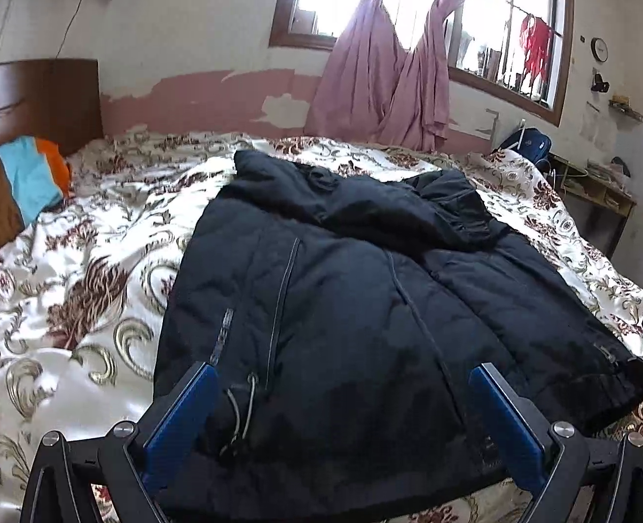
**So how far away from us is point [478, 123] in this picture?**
54.2 inches

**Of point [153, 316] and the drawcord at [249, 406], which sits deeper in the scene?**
point [153, 316]

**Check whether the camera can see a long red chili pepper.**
nope

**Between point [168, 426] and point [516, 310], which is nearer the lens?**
point [168, 426]

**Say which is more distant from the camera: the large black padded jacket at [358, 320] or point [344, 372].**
the large black padded jacket at [358, 320]

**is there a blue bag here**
yep

